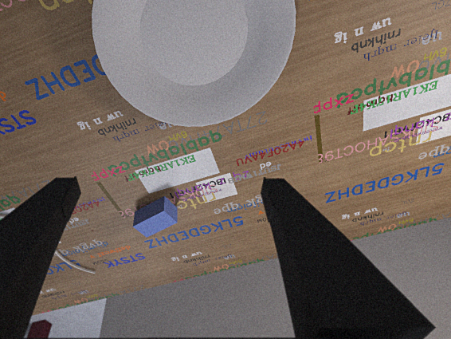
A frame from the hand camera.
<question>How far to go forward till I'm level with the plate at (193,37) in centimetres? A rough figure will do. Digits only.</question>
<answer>22</answer>
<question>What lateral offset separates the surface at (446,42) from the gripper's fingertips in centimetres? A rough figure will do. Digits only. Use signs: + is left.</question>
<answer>-29</answer>
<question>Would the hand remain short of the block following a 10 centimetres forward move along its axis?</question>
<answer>Yes</answer>
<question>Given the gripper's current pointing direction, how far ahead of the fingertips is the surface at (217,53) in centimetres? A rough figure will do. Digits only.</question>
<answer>22</answer>
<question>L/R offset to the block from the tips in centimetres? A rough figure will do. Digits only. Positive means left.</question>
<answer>+5</answer>
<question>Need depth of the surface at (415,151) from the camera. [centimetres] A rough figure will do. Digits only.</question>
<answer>42</answer>
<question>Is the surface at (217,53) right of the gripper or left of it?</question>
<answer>right</answer>
